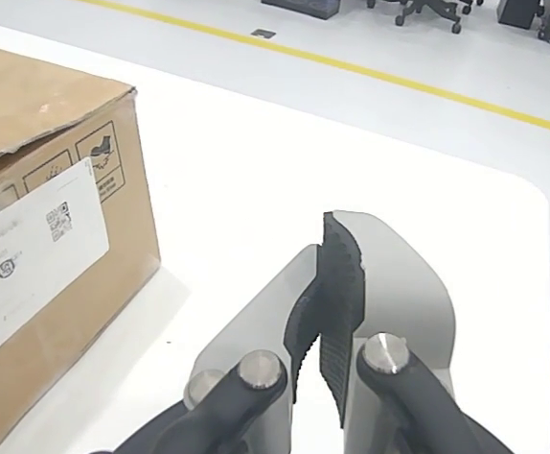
Operator: If I'm looking through this camera, how far away is pixel <316, 57>? Report lengths in centimetres. Return JSON.
Robot: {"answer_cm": 248.0}
Operator: Estimate the distance between the camera and pixel <400, 185>. Report lengths in centimetres. Return JSON.
Robot: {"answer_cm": 53.6}
Operator: How far does pixel <108, 299> sit from pixel <316, 57>? Report lengths in centimetres. Return JSON.
Robot: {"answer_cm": 234.9}
Operator: Compute the norm of the vector from pixel <20, 216> to pixel <56, 179>. Report lengths in centimetres. Return JSON.
Robot: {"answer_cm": 2.9}
Operator: Report the depth value at pixel <108, 299>. Report lengths in centimetres. Return JSON.
Robot: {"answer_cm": 35.7}
